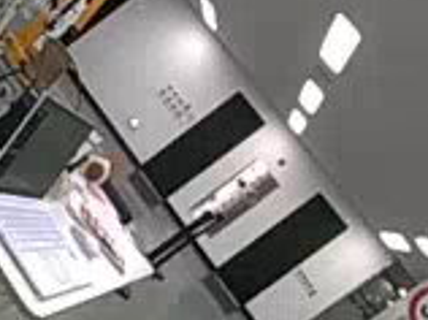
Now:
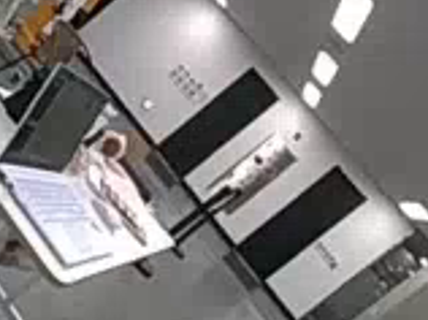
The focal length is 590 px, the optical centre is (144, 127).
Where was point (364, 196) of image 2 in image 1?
[345, 224]
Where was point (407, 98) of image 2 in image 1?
[391, 130]
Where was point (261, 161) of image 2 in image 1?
[244, 185]
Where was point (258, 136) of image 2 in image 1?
[242, 160]
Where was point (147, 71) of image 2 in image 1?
[136, 90]
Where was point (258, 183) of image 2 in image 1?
[240, 207]
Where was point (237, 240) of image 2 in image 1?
[217, 262]
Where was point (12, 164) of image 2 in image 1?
out of view
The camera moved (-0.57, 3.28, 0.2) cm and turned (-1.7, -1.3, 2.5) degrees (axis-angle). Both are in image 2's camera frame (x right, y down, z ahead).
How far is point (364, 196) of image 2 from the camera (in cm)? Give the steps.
Same point in image 1: (345, 224)
Lens distortion: small
Without the rotation = (345, 224) rotated by (1.7, 1.3, -2.5) degrees = (363, 198)
Parallax in y = 198 - 196 = 2 px, too small to triangulate
Depth: about 992.3 cm
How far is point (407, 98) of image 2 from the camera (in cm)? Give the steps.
Same point in image 1: (391, 130)
Lens distortion: small
Without the rotation = (391, 130) rotated by (1.7, 1.3, -2.5) degrees = (407, 101)
Parallax in y = 101 - 98 = 3 px, too small to triangulate
Depth: about 577.3 cm
